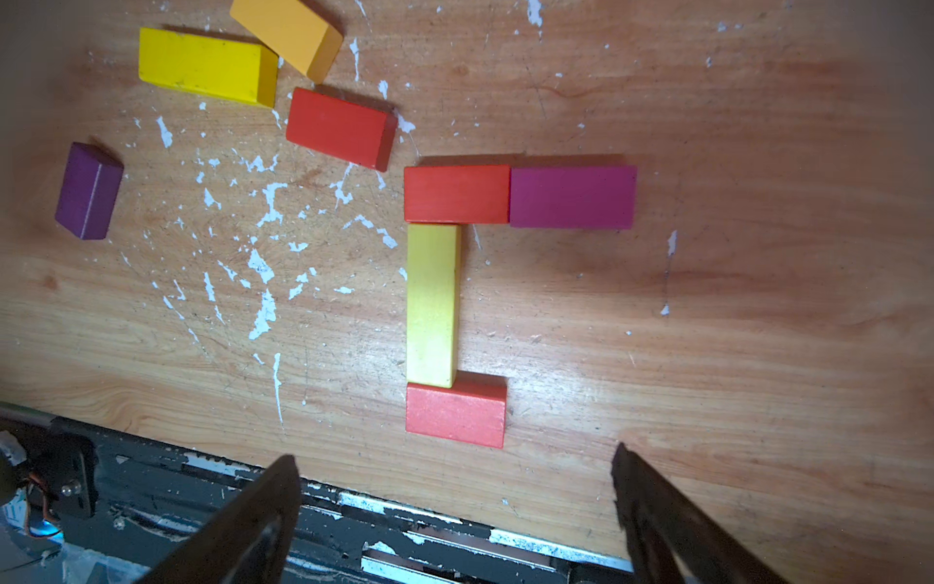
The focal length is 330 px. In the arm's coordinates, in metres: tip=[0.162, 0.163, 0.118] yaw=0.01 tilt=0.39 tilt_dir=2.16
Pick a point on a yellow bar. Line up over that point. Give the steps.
Yellow bar: at (432, 304)
Going straight down, the gripper lands at: (499, 350)
Gap right in the image ≈ -0.038 m
Gap up in the image ≈ 0.027 m
Image right, in the arm's axes = (cos(yaw), sin(yaw)) = (cos(0.01), sin(0.01)) = (1.000, 0.010)
Image up, in the arm's axes = (-sin(yaw), cos(yaw)) = (-0.010, 1.000)
Move = gap right * image right + gap up * image up = -0.038 * (1.000, 0.010) + 0.027 * (-0.010, 1.000) = (-0.038, 0.027) m
Goal = tip + move = (0.162, 0.163) + (-0.038, 0.027) = (0.124, 0.190) m
Length of the move = sqrt((-0.038)^2 + 0.027^2) = 0.047 m
Already lined up (within 0.02 m)? 0.047 >= 0.02, so no
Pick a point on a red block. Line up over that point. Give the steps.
Red block: at (455, 415)
Going straight down, the gripper lands at: (499, 350)
Gap right in the image ≈ -0.023 m
Gap up in the image ≈ -0.035 m
Image right, in the arm's axes = (cos(yaw), sin(yaw)) = (cos(0.01), sin(0.01)) = (1.000, 0.010)
Image up, in the arm's axes = (-sin(yaw), cos(yaw)) = (-0.010, 1.000)
Move = gap right * image right + gap up * image up = -0.023 * (1.000, 0.010) + (-0.035) * (-0.010, 1.000) = (-0.023, -0.035) m
Goal = tip + move = (0.162, 0.163) + (-0.023, -0.035) = (0.139, 0.128) m
Length of the move = sqrt((-0.023)^2 + (-0.035)^2) = 0.042 m
Already lined up (within 0.02 m)? 0.042 >= 0.02, so no
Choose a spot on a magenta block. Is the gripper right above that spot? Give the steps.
Magenta block: at (572, 197)
Going straight down, the gripper lands at: (499, 350)
Gap right in the image ≈ 0.036 m
Gap up in the image ≈ 0.082 m
Image right, in the arm's axes = (cos(yaw), sin(yaw)) = (cos(0.01), sin(0.01)) = (1.000, 0.010)
Image up, in the arm's axes = (-sin(yaw), cos(yaw)) = (-0.010, 1.000)
Move = gap right * image right + gap up * image up = 0.036 * (1.000, 0.010) + 0.082 * (-0.010, 1.000) = (0.035, 0.082) m
Goal = tip + move = (0.162, 0.163) + (0.035, 0.082) = (0.197, 0.245) m
Length of the move = sqrt(0.035^2 + 0.082^2) = 0.089 m
Lined up (within 0.02 m)? 0.089 >= 0.02, so no
